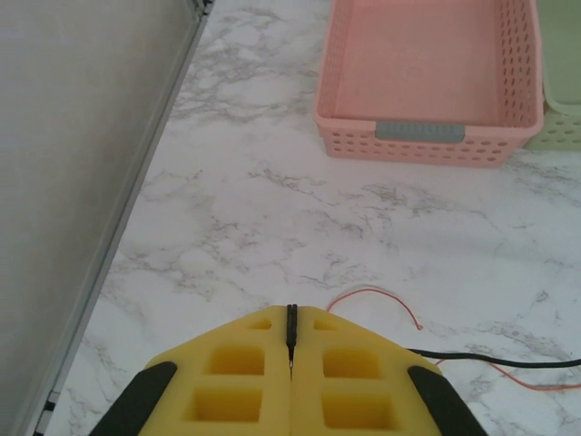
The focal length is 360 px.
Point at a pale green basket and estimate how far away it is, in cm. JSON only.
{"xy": [559, 15], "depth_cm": 44.6}
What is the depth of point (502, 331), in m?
0.326
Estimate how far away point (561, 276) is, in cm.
33.6
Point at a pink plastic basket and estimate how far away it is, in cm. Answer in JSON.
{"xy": [428, 81], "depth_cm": 44.4}
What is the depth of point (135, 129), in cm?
52.7
